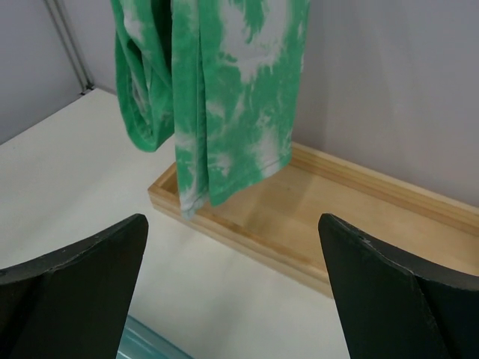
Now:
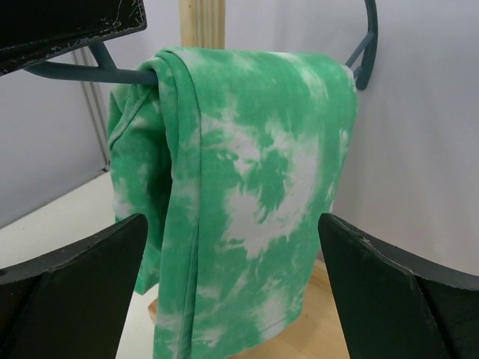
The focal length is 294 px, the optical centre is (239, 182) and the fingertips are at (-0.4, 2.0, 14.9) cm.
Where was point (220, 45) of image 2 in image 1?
out of view
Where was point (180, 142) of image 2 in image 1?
out of view
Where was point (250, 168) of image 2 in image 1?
out of view
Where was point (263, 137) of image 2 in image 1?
out of view
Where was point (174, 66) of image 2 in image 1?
out of view
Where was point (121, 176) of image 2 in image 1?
out of view
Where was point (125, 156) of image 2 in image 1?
out of view
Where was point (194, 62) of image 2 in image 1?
out of view
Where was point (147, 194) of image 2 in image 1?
[152, 13]
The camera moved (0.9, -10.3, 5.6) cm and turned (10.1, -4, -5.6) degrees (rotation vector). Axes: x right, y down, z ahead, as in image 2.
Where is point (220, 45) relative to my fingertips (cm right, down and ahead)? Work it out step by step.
Same point in image 1: out of view, so can't triangulate
Depth ≈ 29.2 cm
Right of the camera = (x - centre x) * depth / focal length = (220 - 239) * 29.2 / 294 = -1.9 cm
Down from the camera = (y - centre y) * depth / focal length = (45 - 182) * 29.2 / 294 = -13.6 cm
From the fingertips = (right, down, depth) - fingertips = (-1.9, -13.6, 29.2) - (-0.4, 2.0, 14.9) = (-1.5, -15.6, 14.3) cm
Between the fingers? no
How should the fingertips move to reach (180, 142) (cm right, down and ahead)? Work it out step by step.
Same point in image 1: out of view, so can't triangulate
Depth ≈ 15.1 cm
Right of the camera = (x - centre x) * depth / focal length = (180 - 239) * 15.1 / 294 = -3.0 cm
Down from the camera = (y - centre y) * depth / focal length = (142 - 182) * 15.1 / 294 = -2.1 cm
From the fingertips = (right, down, depth) - fingertips = (-3.0, -2.1, 15.1) - (-0.4, 2.0, 14.9) = (-2.6, -4.1, 0.2) cm
Between the fingers? no
